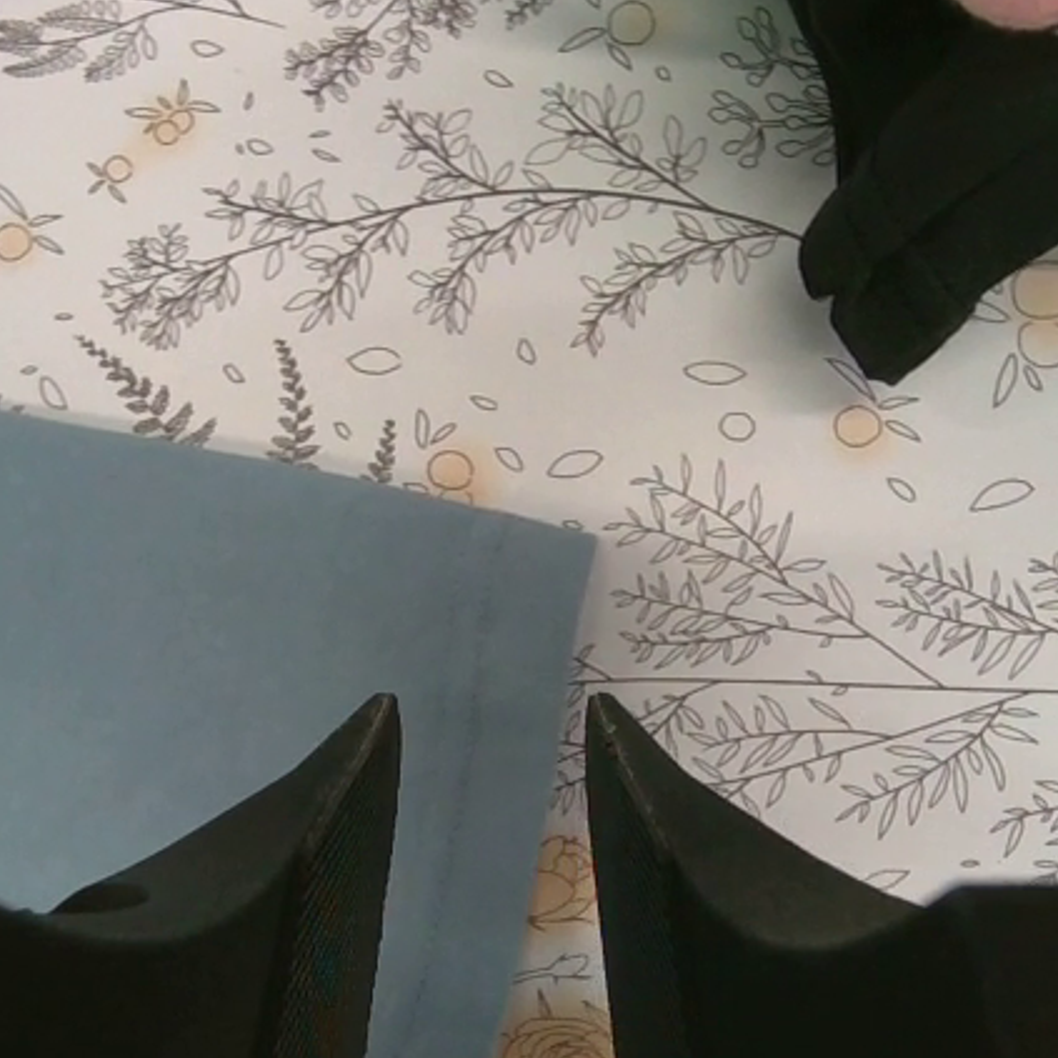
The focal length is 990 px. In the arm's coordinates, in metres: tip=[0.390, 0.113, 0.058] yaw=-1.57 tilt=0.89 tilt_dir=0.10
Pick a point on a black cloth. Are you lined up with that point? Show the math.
Black cloth: pixel (994, 143)
Where the gripper would land if lowered straight down: (521, 692)
Gap right in the image ≈ 0.069 m
Gap up in the image ≈ 0.077 m
Image right, in the arm's axes = (cos(yaw), sin(yaw)) = (cos(-1.57), sin(-1.57)) = (0.001, -1.000)
Image up, in the arm's axes = (-sin(yaw), cos(yaw)) = (1.000, 0.001)
Move = gap right * image right + gap up * image up = 0.069 * (0.001, -1.000) + 0.077 * (1.000, 0.001) = (0.077, -0.069) m
Goal = tip + move = (0.390, 0.113) + (0.077, -0.069) = (0.467, 0.044) m
Length of the move = sqrt(0.077^2 + (-0.069)^2) = 0.103 m
Lined up (within 0.02 m)? 0.103 >= 0.02, so no
